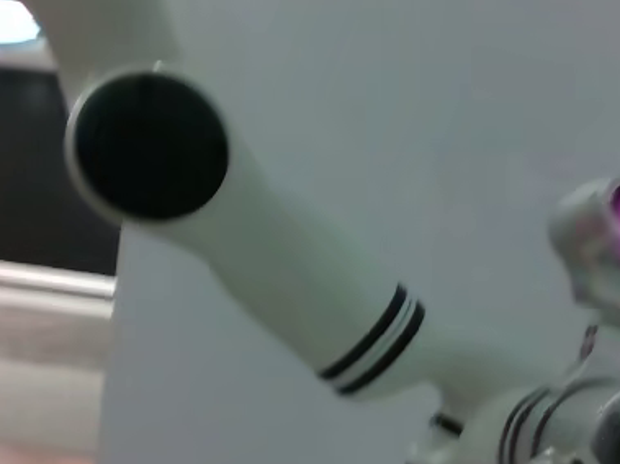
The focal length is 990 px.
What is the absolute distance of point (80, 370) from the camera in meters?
3.734

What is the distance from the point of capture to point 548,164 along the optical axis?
693mm

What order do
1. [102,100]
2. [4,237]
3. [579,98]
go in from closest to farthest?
[102,100] < [579,98] < [4,237]

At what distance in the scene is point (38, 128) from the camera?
411.5cm

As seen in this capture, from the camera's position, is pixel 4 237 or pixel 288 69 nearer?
pixel 288 69

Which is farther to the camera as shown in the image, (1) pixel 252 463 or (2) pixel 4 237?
(2) pixel 4 237

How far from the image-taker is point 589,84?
68.7 centimetres

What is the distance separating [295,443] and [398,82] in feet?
0.899

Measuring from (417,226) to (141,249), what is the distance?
0.206 metres

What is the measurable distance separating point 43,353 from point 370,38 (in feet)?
11.112

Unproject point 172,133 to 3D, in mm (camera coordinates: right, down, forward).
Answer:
(-49, -36, 365)

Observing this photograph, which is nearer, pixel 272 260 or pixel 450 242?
pixel 272 260

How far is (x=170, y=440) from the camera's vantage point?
0.743m

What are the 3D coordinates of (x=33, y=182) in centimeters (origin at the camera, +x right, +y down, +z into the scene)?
(-111.1, -19.7, 412.5)

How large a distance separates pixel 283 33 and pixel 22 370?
3.106 meters

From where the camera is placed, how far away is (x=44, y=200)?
4.118 meters

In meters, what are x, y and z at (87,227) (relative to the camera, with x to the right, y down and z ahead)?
(-0.895, -0.014, 4.092)

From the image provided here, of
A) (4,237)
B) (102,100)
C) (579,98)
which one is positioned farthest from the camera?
(4,237)

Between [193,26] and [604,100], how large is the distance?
0.975ft

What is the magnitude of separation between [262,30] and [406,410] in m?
0.294

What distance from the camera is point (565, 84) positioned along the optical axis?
69.0 cm

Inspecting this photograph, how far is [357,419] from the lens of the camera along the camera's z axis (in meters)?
0.718

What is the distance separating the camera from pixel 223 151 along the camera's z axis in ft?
1.217
